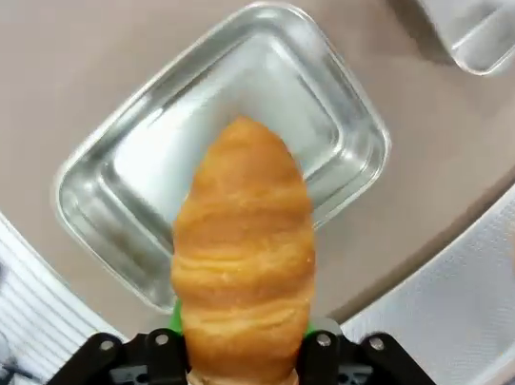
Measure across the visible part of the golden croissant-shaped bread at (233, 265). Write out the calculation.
Physical size ≈ 4.5 cm
Edges: (172, 263), (314, 269)
Size in pixels = sqrt((314 - 172)^2 + (269 - 263)^2) = 142 px
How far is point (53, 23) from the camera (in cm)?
20.3
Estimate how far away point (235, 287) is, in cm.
9.6
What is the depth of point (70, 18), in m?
0.203
